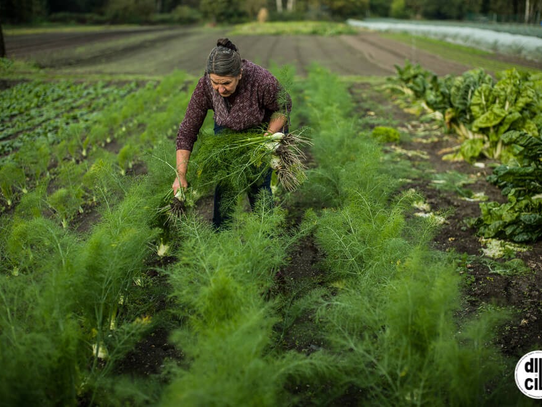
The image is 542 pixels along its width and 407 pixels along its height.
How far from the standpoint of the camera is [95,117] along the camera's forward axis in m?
9.35

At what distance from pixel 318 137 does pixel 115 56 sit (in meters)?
16.4

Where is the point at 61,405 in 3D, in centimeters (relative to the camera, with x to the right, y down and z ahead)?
(-110, 106, 241)

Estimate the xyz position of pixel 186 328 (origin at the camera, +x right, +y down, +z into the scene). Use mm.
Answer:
(-514, 755, 2784)

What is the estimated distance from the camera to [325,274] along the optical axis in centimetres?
394

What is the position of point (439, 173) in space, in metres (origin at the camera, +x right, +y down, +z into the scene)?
(2.45, -0.44, 6.75)

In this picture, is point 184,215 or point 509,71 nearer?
point 184,215

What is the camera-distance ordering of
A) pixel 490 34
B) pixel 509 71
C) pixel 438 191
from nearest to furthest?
pixel 438 191, pixel 509 71, pixel 490 34

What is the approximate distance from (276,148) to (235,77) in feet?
2.08

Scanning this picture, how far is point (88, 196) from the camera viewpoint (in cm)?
574

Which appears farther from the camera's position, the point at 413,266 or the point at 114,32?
the point at 114,32

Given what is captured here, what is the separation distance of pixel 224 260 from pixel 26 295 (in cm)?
109

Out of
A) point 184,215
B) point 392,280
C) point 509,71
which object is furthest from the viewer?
point 509,71

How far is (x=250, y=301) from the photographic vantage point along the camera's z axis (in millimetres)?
2524

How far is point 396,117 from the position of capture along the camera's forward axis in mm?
10079

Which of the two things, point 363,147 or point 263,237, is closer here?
point 263,237

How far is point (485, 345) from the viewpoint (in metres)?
3.04

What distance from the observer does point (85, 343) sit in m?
2.74

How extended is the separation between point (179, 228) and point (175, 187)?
0.43 m

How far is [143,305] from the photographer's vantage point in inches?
137

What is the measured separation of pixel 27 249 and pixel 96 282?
1047mm

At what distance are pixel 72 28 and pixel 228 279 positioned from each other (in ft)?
137

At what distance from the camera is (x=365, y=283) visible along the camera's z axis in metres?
3.00
